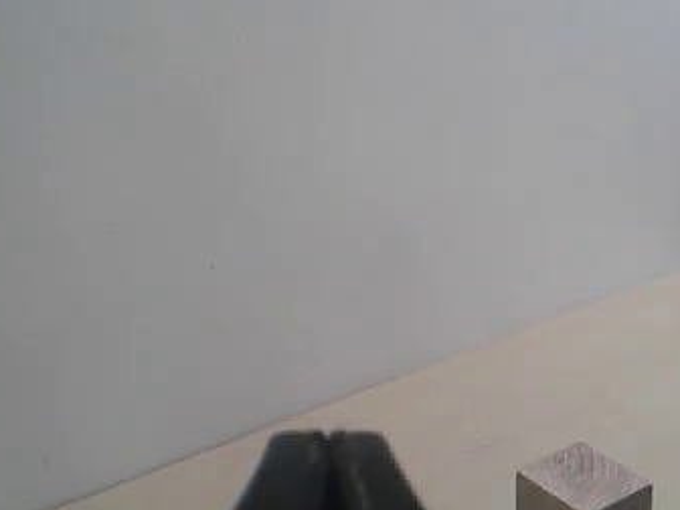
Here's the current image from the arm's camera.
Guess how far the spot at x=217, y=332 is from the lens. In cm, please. The spot at x=217, y=332 sits about 82.6cm away.
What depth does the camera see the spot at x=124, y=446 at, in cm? Somewhere near 80.8cm.
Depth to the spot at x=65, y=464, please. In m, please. Its depth is about 0.782m.
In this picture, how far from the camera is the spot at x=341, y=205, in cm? Maybe 86.0cm.
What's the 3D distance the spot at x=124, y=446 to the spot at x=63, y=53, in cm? 32.0cm or so.
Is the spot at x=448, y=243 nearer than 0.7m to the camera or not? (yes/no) No.
